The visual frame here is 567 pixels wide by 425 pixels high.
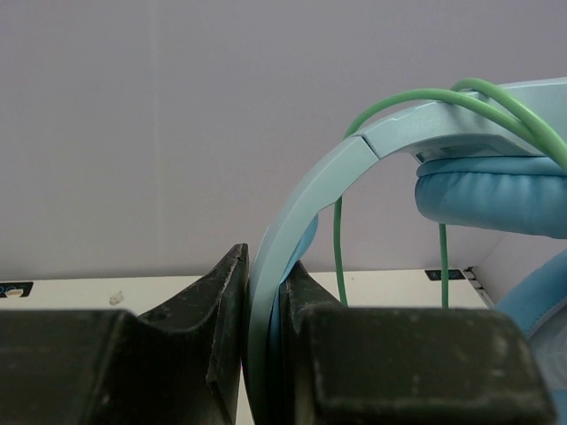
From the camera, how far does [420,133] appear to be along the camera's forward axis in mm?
102

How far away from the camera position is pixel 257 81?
0.493 meters

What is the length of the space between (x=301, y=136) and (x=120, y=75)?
0.276 metres

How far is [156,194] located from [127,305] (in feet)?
0.758

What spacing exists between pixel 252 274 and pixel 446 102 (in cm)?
7.8

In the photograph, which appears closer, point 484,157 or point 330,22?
point 484,157

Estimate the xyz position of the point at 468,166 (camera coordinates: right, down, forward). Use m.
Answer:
(0.064, -0.017, 0.115)

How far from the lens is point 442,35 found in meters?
0.494

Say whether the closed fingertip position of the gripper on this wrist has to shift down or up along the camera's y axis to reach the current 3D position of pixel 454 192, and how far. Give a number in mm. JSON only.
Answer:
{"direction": "up", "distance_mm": 25}

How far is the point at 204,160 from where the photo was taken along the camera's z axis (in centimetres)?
56.6

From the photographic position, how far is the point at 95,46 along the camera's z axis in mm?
428

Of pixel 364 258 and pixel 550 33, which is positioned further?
pixel 364 258

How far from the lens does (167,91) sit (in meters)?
0.480

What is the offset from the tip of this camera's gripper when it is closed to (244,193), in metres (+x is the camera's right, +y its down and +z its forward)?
(-0.054, -0.057, 0.476)

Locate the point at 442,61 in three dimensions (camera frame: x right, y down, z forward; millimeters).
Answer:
(250, -233, 520)

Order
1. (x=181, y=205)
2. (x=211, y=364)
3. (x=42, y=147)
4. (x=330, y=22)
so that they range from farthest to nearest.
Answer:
1. (x=181, y=205)
2. (x=42, y=147)
3. (x=330, y=22)
4. (x=211, y=364)

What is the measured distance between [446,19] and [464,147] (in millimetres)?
475

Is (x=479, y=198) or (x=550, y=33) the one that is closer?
(x=479, y=198)

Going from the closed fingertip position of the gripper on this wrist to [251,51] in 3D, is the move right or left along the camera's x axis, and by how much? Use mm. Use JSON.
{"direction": "left", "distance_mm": 29}

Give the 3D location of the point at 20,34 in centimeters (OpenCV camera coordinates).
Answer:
(-30.1, -21.4, 40.5)

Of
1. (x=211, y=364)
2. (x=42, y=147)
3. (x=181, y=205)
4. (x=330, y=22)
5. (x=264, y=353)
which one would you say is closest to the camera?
(x=211, y=364)

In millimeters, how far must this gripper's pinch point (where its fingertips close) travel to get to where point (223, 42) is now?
393

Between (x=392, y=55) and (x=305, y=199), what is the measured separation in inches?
19.09

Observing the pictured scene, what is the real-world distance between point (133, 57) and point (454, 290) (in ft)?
2.738

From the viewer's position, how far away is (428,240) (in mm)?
817

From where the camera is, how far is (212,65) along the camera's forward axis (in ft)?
1.539

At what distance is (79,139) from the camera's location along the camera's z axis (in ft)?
1.649
